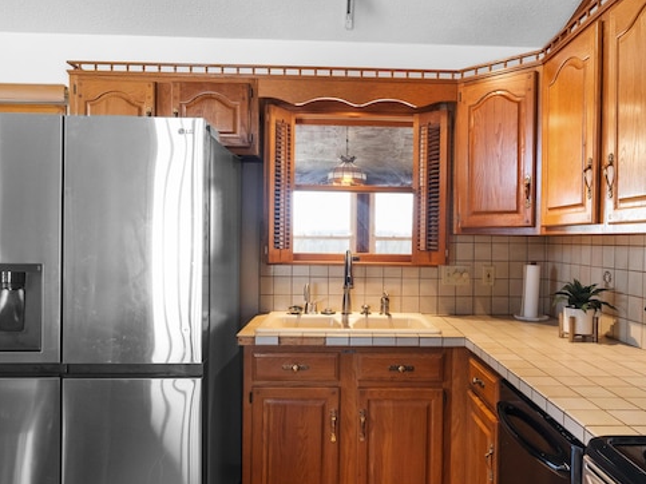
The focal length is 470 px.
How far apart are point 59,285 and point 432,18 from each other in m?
2.05

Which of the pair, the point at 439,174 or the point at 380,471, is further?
the point at 439,174

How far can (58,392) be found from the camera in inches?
71.8

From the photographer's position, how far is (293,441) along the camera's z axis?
2.02m

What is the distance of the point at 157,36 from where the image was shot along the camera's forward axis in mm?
2549

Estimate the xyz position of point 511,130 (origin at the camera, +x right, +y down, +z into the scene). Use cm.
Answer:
(85, -50, 208)

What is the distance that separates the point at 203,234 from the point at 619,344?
67.5 inches

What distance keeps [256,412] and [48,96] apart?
1916 millimetres

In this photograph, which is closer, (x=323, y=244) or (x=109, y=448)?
(x=109, y=448)

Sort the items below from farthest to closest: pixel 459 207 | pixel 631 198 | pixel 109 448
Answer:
pixel 459 207 → pixel 109 448 → pixel 631 198

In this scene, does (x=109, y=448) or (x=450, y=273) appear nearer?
(x=109, y=448)

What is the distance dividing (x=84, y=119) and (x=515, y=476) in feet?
6.33

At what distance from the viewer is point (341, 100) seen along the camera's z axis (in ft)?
7.64

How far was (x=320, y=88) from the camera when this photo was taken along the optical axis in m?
2.33

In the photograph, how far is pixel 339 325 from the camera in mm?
2327

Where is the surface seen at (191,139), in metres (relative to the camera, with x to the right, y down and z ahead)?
(-0.48, -0.38, 1.81)

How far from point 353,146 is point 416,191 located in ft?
1.38

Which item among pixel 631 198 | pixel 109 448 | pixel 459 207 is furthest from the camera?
pixel 459 207

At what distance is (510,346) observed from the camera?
1.77m

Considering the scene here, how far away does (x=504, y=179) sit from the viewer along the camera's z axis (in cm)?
211

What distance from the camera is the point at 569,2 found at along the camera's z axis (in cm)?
218

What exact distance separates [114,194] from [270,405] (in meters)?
1.05

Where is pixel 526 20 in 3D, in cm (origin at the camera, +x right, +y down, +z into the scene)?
(102, -111, 231)
